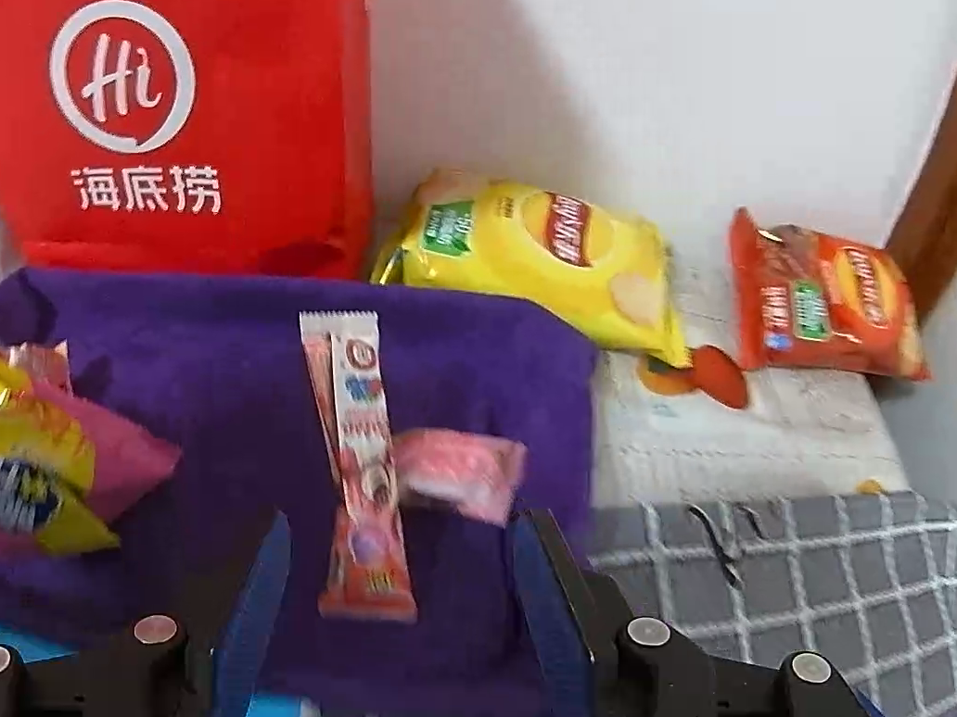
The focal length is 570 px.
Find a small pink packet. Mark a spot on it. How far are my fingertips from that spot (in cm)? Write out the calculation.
Where the fingertips would meet: at (406, 533), depth ≈ 12.9 cm
Small pink packet: at (465, 473), depth ≈ 23.2 cm
Forward = object depth - fingertip depth = 23.2 - 12.9 = 10.3 cm
Right of the fingertips ≈ 2.5 cm
Down from the fingertips ≈ 0.4 cm
Total distance = √(forward² + right² + down²) = √(10.3² + 2.5² + 0.4²) = 10.6 cm
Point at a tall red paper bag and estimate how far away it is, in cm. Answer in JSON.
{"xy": [169, 52], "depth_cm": 21.0}
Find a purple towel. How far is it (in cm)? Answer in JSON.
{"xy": [206, 358], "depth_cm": 30.3}
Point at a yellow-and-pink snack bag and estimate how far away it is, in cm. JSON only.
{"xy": [57, 478], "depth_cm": 19.0}
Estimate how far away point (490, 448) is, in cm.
24.0
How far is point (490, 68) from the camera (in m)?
0.32
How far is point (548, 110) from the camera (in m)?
0.34
